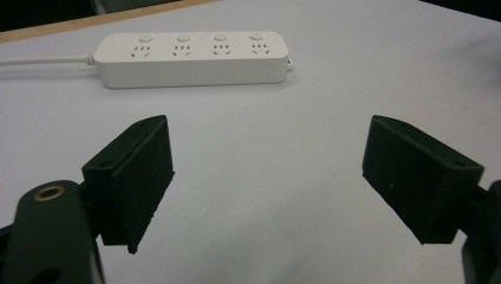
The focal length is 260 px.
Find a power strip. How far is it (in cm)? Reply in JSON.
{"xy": [192, 57], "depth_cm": 26.4}
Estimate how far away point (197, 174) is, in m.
0.20
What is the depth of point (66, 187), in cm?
6.9
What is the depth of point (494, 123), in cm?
25.5
